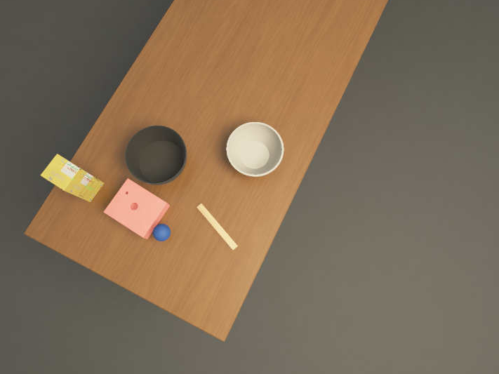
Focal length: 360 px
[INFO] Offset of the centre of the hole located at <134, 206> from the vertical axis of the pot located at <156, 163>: 13.4cm
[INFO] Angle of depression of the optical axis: 77 deg
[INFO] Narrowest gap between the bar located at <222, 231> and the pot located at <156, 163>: 8.8cm
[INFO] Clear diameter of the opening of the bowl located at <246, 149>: 13.4cm
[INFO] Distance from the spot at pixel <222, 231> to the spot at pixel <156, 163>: 24.7cm
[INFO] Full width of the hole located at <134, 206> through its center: 1.9cm
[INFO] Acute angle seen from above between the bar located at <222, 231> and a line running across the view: 49 deg
